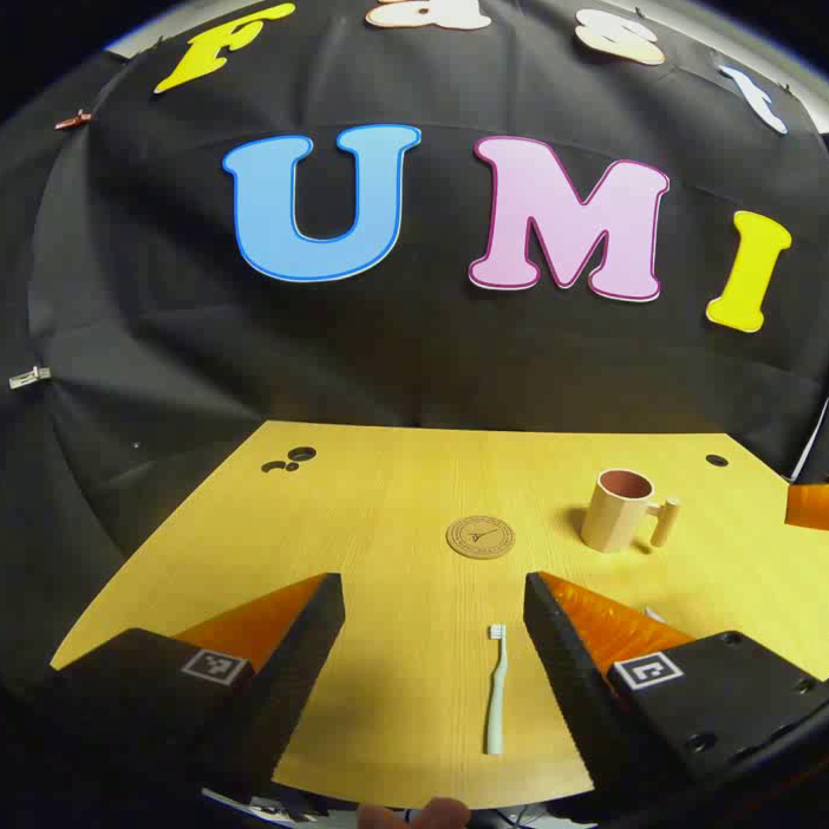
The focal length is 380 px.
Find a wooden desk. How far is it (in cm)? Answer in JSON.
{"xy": [393, 510], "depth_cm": 51.5}
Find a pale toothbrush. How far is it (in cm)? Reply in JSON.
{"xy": [497, 692], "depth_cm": 24.5}
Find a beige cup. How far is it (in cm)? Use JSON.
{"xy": [620, 510], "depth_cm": 40.5}
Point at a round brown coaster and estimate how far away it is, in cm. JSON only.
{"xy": [480, 536], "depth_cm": 46.7}
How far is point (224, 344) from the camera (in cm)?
63.2
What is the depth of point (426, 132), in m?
0.45
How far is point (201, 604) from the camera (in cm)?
30.4
